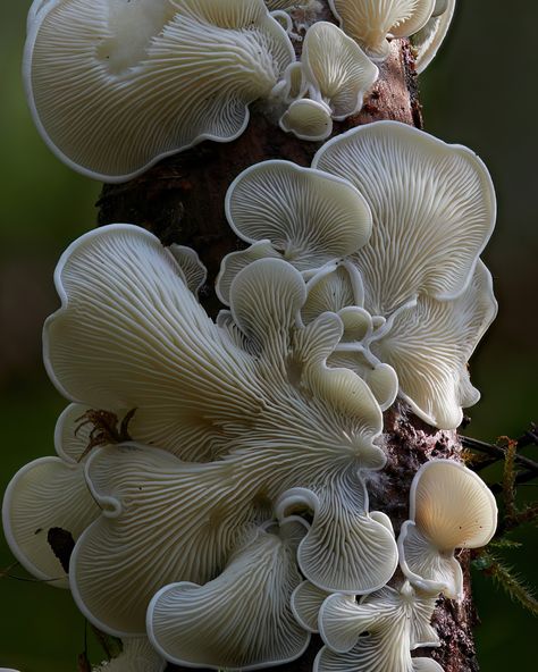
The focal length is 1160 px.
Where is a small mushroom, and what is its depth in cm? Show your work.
Location: (414, 210)
Endpoints: (380, 122), (446, 299)
Apparent size = sqrt((446 - 380)^2 + (299 - 122)^2) = 189 px
True size: about 4.2 cm
Depth = focal length * true size / apparent size = 1160 * 4.2 / 189 = 25.8 cm
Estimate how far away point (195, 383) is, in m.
0.24
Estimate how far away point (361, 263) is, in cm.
25.3
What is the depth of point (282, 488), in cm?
23.8
